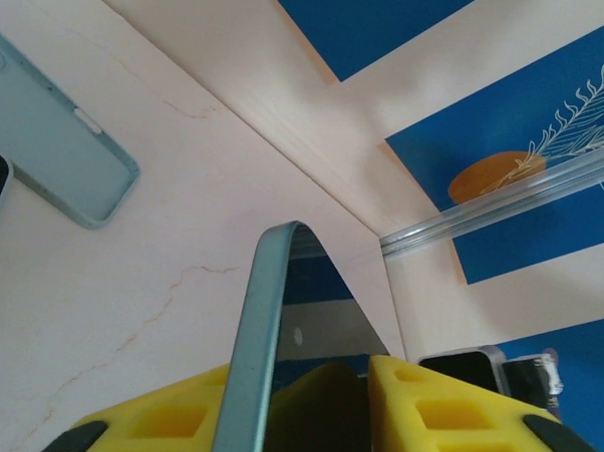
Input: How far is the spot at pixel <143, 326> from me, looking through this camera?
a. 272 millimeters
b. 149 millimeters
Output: a.
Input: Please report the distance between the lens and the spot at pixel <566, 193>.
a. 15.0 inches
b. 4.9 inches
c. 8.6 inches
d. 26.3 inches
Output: d.
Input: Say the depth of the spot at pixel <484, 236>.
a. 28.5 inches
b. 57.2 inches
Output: a.
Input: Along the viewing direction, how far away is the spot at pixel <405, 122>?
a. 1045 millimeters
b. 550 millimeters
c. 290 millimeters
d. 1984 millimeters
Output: b.
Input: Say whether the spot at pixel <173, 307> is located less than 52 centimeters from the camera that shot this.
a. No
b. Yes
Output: b.
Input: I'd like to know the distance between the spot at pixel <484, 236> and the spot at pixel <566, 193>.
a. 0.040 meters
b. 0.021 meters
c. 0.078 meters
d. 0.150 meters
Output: d.
